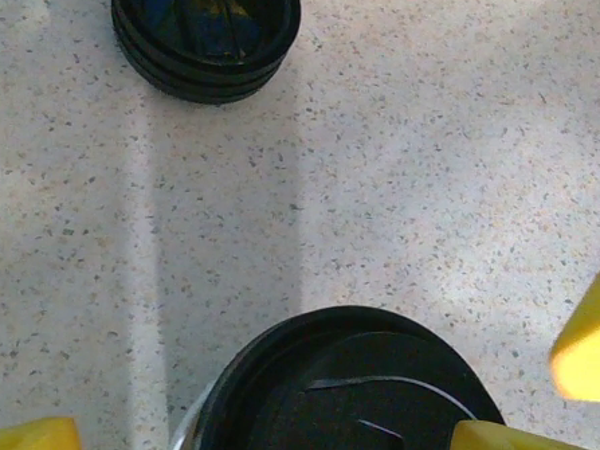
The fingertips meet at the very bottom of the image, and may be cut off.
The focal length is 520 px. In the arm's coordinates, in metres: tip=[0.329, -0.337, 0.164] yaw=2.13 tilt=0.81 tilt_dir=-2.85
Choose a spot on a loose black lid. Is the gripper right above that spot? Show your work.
Loose black lid: at (206, 11)
Where the gripper would land: (235, 441)
Error right in the picture: about 0.001 m
Error up in the picture: about 0.199 m
Picture right, in the arm's axes = (cos(yaw), sin(yaw)) = (cos(2.13), sin(2.13)) = (-0.531, 0.848)
Picture up, in the arm's axes = (-sin(yaw), cos(yaw)) = (-0.848, -0.531)
Move = error right * picture right + error up * picture up = 0.001 * (-0.531, 0.848) + 0.199 * (-0.848, -0.531) = (-0.169, -0.105) m
Target = tip + move = (0.329, -0.337) + (-0.169, -0.105) = (0.160, -0.442) m
Length of the move = sqrt((-0.169)^2 + (-0.105)^2) = 0.199 m
Lined up (within 0.02 m)? 0.199 >= 0.02, so no
